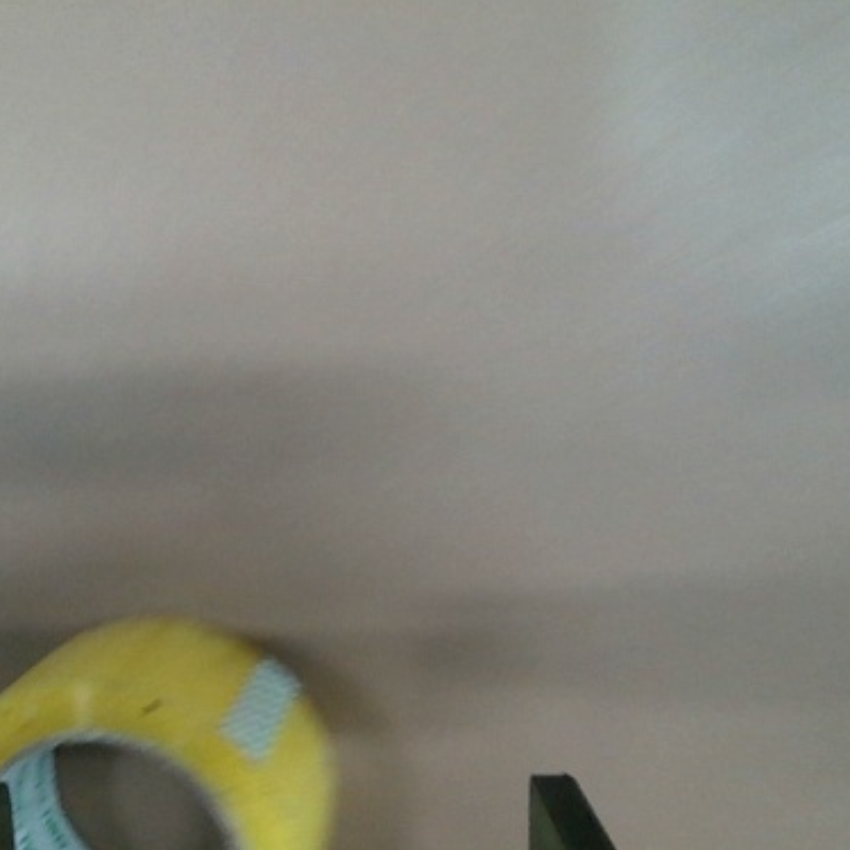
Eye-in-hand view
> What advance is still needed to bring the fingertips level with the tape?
53 millimeters.
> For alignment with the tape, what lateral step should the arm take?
Left by 29 millimeters.
